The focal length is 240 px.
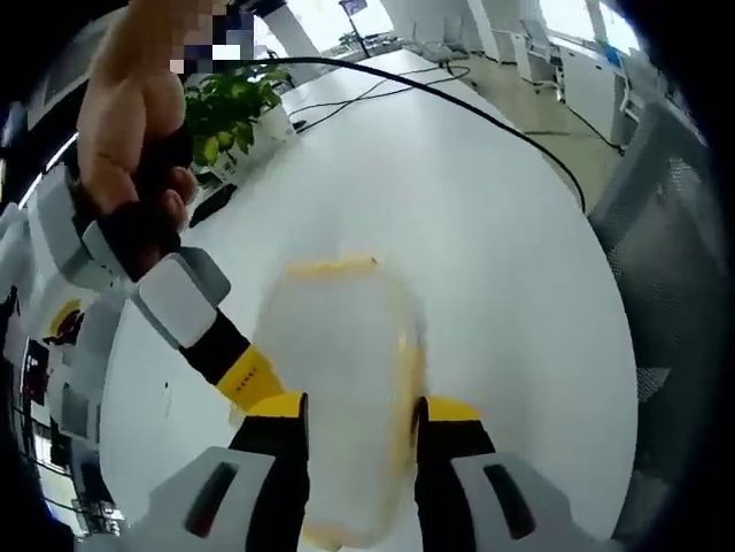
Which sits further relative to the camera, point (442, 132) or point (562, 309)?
point (442, 132)

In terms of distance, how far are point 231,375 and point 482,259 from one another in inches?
8.29

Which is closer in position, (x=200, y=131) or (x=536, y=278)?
(x=536, y=278)

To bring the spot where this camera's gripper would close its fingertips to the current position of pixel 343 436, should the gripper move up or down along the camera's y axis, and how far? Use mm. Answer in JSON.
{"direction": "down", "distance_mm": 69}

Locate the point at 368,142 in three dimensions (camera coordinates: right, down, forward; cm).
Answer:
(0.9, -26.1, 38.8)

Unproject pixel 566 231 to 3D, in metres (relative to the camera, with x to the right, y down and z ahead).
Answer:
(0.211, -0.056, 0.180)

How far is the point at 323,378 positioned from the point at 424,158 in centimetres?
31.1

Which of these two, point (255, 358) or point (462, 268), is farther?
point (462, 268)

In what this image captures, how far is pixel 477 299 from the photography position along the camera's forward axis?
0.614ft

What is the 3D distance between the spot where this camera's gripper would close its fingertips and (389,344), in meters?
0.075

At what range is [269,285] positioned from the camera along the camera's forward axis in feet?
0.915

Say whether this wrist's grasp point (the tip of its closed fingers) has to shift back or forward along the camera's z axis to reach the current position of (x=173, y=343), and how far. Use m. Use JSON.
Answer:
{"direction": "back", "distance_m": 0.057}

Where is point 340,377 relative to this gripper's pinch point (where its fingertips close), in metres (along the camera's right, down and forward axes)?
(-0.016, 0.027, 0.070)

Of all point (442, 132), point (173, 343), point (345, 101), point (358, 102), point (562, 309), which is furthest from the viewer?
point (345, 101)

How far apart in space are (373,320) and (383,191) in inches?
6.85

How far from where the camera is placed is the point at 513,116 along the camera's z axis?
1638mm

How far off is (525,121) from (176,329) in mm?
2738

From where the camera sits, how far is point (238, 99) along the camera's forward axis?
36.3 centimetres

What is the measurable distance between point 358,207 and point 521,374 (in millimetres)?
255

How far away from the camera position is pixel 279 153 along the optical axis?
52.0 centimetres

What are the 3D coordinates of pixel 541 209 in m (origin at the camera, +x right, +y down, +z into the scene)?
(0.195, -0.083, 0.203)

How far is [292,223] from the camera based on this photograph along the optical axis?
0.328 metres

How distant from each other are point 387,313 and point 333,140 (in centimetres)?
40.9

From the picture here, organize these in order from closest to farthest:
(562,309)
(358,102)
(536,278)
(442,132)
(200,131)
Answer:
1. (562,309)
2. (536,278)
3. (442,132)
4. (200,131)
5. (358,102)

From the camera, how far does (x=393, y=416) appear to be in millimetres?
164

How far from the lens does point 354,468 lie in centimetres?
14.9

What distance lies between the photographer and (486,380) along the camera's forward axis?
0.154m
